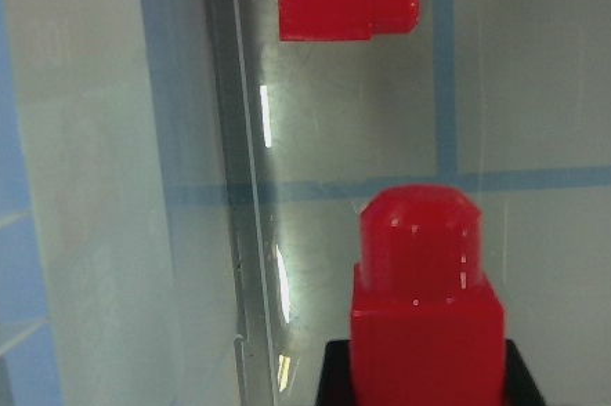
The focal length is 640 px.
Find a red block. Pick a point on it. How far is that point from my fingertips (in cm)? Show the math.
Where the fingertips would meet: at (419, 378), depth: about 16.0 cm
Red block: at (426, 308), depth: about 12.8 cm
Forward = object depth - fingertip depth = 12.8 - 16.0 = -3.2 cm
Right of the fingertips: about -0.1 cm
Down from the fingertips: about -2.5 cm
Total distance = sqrt(forward^2 + right^2 + down^2) = sqrt((-3.2)^2 + (-0.1)^2 + (-2.5)^2) = 4.1 cm
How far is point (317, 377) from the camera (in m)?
0.32
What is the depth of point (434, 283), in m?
0.13
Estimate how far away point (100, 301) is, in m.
0.18
